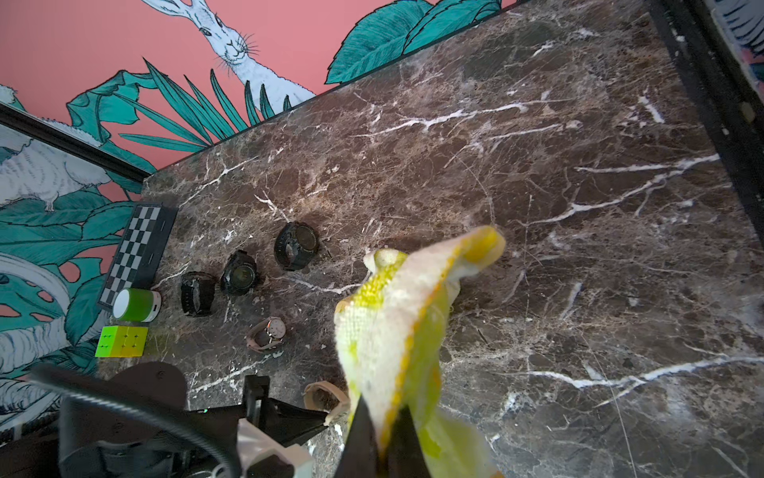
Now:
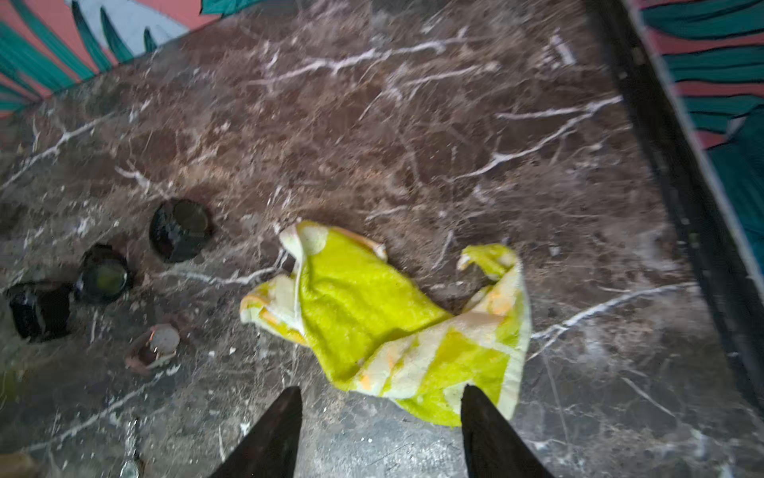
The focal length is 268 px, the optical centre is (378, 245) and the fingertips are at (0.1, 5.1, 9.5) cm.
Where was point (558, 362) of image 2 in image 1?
[633, 415]
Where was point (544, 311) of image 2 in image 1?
[619, 360]
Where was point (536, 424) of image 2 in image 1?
[603, 473]
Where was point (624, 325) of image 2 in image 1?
[717, 391]
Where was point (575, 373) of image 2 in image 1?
[654, 431]
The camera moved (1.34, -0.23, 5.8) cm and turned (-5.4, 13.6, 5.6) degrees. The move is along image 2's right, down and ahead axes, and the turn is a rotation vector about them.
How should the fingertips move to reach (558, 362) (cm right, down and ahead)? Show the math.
Match in image 1: (633, 415)
Lens distortion: small
With the camera's turn undone = (633, 415) rotated by (5.4, -13.6, -5.6) degrees = (535, 340)
Disparity in x = 535 - 558 = -23 px
Pixels from centre = 535 - 378 = 157 px
Depth = (focal length * move right - pixels from centre * move ahead) / disparity = (268 * 1.34 - 157 * 5.8) / (-23) = (359.12 - 910.6) / (-23) = -551.48 / (-23) = 24.0 cm
Right of the camera: about 16.2 cm
Down from the camera: about 9.8 cm
Offset = (right, down, depth) - fingertips = (16.2, 9.8, 24.0) - (0.1, 5.1, 9.5) = (16.1, 4.7, 14.5) cm
Between the fingers? no
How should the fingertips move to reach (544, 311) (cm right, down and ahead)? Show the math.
Match in image 1: (619, 360)
Lens distortion: small
With the camera's turn undone = (619, 360) rotated by (5.4, -13.6, -5.6) degrees = (525, 299)
Disparity in x = 525 - 544 = -19 px
Pixels from centre = 525 - 378 = 147 px
Depth = (focal length * move right - pixels from centre * move ahead) / disparity = (268 * 1.34 - 147 * 5.8) / (-19) = (359.12 - 852.6) / (-19) = -493.48 / (-19) = 26.0 cm
Right of the camera: about 16.2 cm
Down from the camera: about 6.0 cm
Offset = (right, down, depth) - fingertips = (16.2, 6.0, 26.0) - (0.1, 5.1, 9.5) = (16.1, 0.9, 16.5) cm
Between the fingers? no
